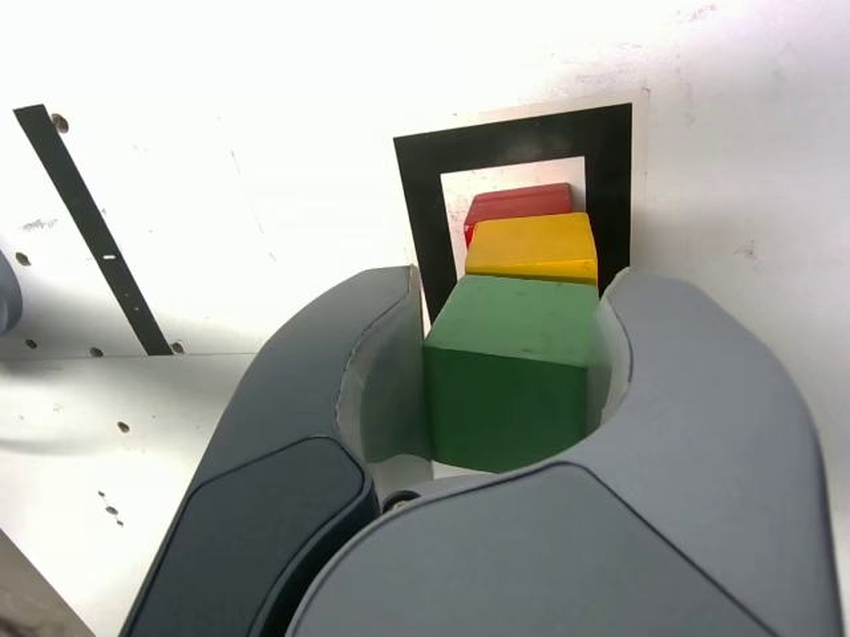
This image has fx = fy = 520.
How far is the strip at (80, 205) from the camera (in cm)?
27.6
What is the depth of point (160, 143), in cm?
24.9
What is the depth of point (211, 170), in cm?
25.1
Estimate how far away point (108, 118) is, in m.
0.248
